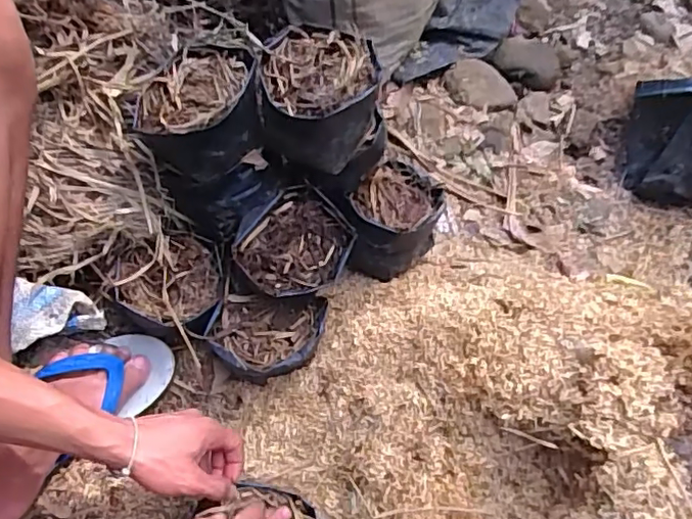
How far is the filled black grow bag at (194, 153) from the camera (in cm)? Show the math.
Endpoints: (142, 101), (223, 242)
True size: about 17.6 cm
Size in pixels = sqrt((223 - 142)^2 + (242 - 101)^2) = 163 px
Focal length: about 590 px
Depth = focal length * true size / size in pixels = 590 * 17.6 / 163 = 63.7 cm
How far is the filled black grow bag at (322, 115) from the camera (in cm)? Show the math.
Endpoints: (317, 27), (317, 173)
True size: about 15.1 cm
Size in pixels = 173 - 27 = 146 px
Depth = focal length * true size / size in pixels = 590 * 15.1 / 146 = 61.0 cm
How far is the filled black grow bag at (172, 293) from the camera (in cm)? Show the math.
Endpoints: (107, 292), (223, 292)
True size: about 13.3 cm
Size in pixels = 223 - 107 = 116 px
Depth = focal length * true size / size in pixels = 590 * 13.3 / 116 = 67.6 cm
